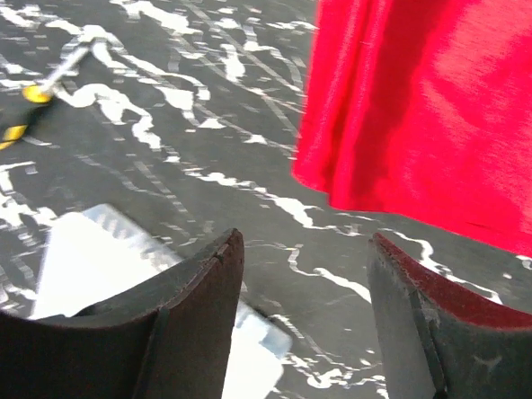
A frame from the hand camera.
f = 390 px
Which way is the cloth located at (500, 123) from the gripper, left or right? right
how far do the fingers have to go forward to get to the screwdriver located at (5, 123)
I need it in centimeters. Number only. 15.5
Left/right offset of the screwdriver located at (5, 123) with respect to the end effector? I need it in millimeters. 239 to the left
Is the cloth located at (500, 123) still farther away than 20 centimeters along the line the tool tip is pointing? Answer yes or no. No.
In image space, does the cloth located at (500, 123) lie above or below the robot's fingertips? Above.
